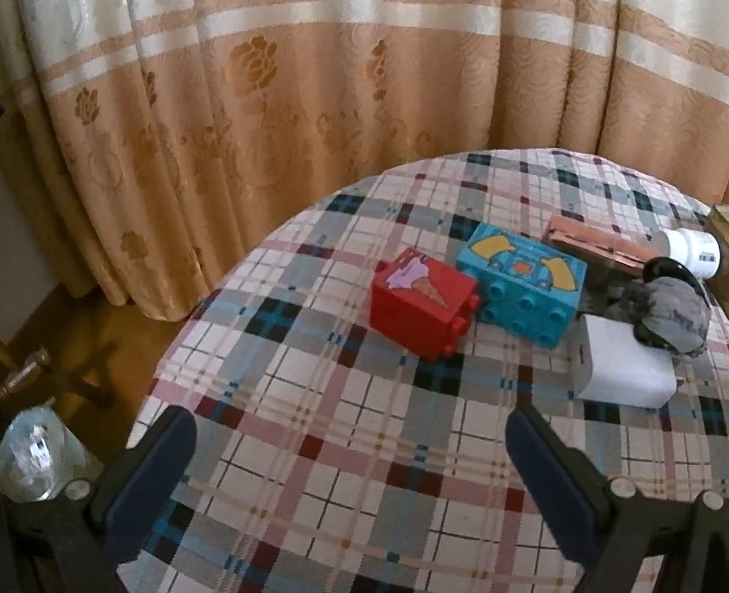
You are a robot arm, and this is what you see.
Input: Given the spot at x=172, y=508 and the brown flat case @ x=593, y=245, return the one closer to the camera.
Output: the spot at x=172, y=508
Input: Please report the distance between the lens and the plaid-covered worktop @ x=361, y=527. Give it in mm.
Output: approximately 114 mm
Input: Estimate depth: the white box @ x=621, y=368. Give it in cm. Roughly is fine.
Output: approximately 13 cm
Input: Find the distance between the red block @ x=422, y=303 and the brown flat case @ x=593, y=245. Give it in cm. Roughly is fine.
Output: approximately 10 cm
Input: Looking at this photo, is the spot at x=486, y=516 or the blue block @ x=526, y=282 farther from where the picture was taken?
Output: the blue block @ x=526, y=282
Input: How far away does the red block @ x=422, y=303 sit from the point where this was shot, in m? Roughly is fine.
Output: approximately 0.15 m
